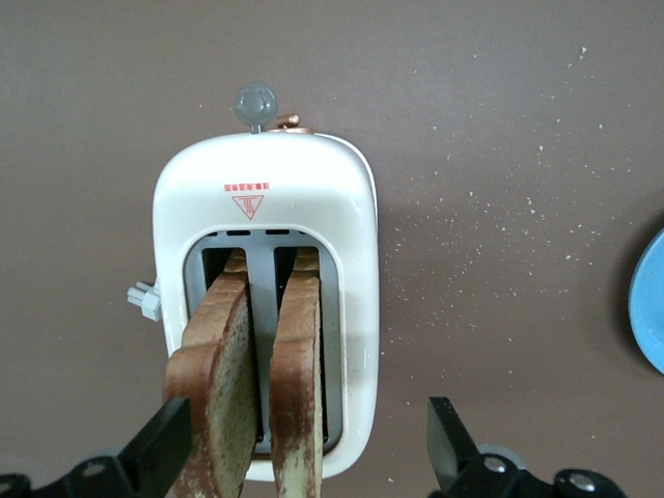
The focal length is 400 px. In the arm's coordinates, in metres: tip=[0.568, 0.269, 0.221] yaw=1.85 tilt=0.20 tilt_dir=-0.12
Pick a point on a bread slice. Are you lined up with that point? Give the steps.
Bread slice: pixel (296, 399)
Spot straight below the gripper: (310, 405)
Error right in the image ~ -0.005 m
Error up in the image ~ 0.005 m
Image right, in the arm's axes = (cos(yaw), sin(yaw)) = (cos(1.85), sin(1.85)) = (-0.276, 0.961)
Image up, in the arm's axes = (-sin(yaw), cos(yaw)) = (-0.961, -0.276)
Move = error right * image right + error up * image up = -0.005 * (-0.276, 0.961) + 0.005 * (-0.961, -0.276) = (-0.003, -0.006) m
Goal = tip + move = (0.568, 0.269) + (-0.003, -0.006) = (0.565, 0.263) m
Distance to move = sqrt((-0.003)**2 + (-0.006)**2) = 0.007 m
Lined up (within 0.02 m)? 0.007 < 0.02, so yes
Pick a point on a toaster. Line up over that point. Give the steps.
Toaster: pixel (264, 192)
Spot straight below the gripper: (310, 405)
Error right in the image ~ -0.030 m
Error up in the image ~ 0.079 m
Image right, in the arm's axes = (cos(yaw), sin(yaw)) = (cos(1.85), sin(1.85)) = (-0.276, 0.961)
Image up, in the arm's axes = (-sin(yaw), cos(yaw)) = (-0.961, -0.276)
Move = error right * image right + error up * image up = -0.030 * (-0.276, 0.961) + 0.079 * (-0.961, -0.276) = (-0.068, -0.051) m
Goal = tip + move = (0.568, 0.269) + (-0.068, -0.051) = (0.500, 0.218) m
Distance to move = sqrt((-0.068)**2 + (-0.051)**2) = 0.085 m
Lined up already (within 0.02 m)? 0.085 >= 0.02, so no
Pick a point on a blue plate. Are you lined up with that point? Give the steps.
Blue plate: pixel (646, 291)
Spot straight below the gripper: (310, 405)
Error right in the image ~ 0.277 m
Error up in the image ~ -0.034 m (measured parallel to the ground, though from here the point appears above the landing spot)
Image right, in the arm's axes = (cos(yaw), sin(yaw)) = (cos(1.85), sin(1.85)) = (-0.276, 0.961)
Image up, in the arm's axes = (-sin(yaw), cos(yaw)) = (-0.961, -0.276)
Move = error right * image right + error up * image up = 0.277 * (-0.276, 0.961) + (-0.034) * (-0.961, -0.276) = (-0.044, 0.276) m
Goal = tip + move = (0.568, 0.269) + (-0.044, 0.276) = (0.524, 0.545) m
Distance to move = sqrt((-0.044)**2 + 0.276**2) = 0.279 m
Lined up (within 0.02 m)? 0.279 >= 0.02, so no
